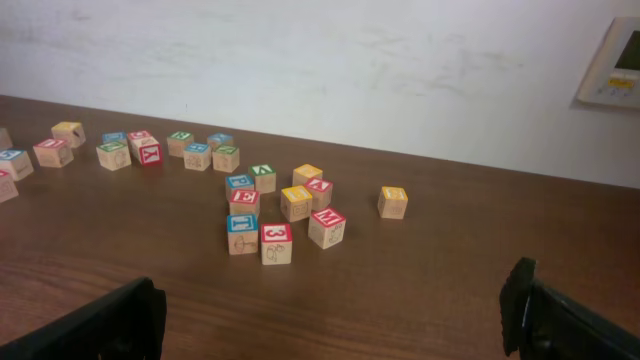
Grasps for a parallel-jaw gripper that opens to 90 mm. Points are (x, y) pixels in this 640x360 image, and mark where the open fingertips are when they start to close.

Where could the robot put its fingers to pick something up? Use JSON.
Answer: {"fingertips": [[373, 200], [408, 218]]}

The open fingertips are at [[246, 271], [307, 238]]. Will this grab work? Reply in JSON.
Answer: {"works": true}

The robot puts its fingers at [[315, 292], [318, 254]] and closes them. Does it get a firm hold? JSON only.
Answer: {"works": false, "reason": "misses"}

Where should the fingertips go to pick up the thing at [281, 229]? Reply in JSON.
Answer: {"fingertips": [[249, 266], [300, 238]]}

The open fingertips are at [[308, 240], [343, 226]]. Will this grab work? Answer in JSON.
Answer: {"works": true}

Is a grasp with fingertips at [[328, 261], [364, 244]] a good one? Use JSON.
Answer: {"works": false, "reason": "misses"}

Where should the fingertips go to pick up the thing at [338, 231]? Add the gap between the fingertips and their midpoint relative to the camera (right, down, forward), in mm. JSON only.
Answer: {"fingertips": [[304, 237], [347, 235]], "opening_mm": 51, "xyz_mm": [11, 66, 374]}

